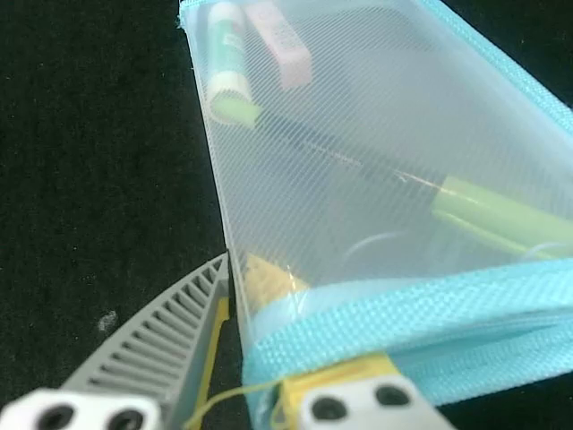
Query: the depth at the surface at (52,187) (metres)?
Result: 0.278 m, roughly.
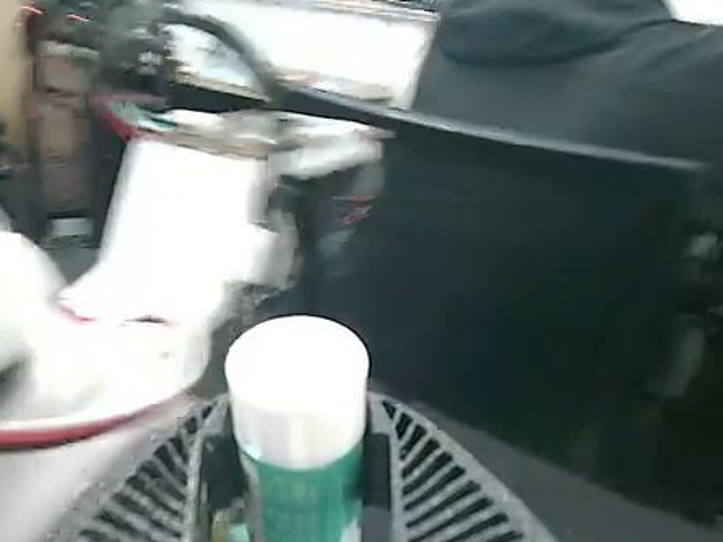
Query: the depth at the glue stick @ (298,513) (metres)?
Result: 0.119 m, roughly.
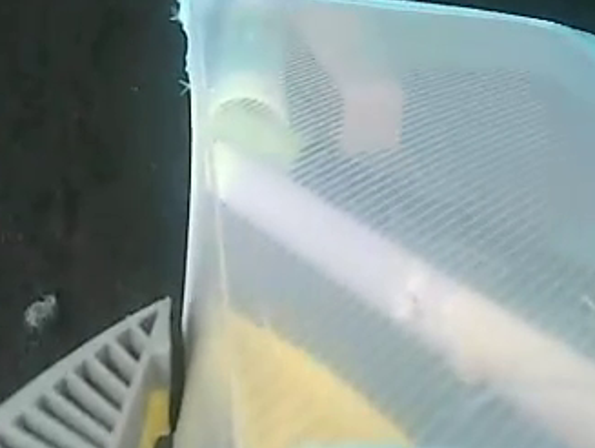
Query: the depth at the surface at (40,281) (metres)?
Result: 0.314 m, roughly.
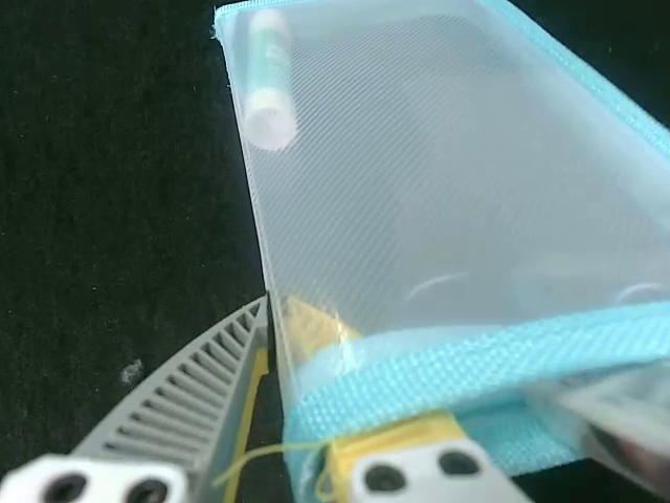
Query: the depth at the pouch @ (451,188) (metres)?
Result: 0.193 m, roughly.
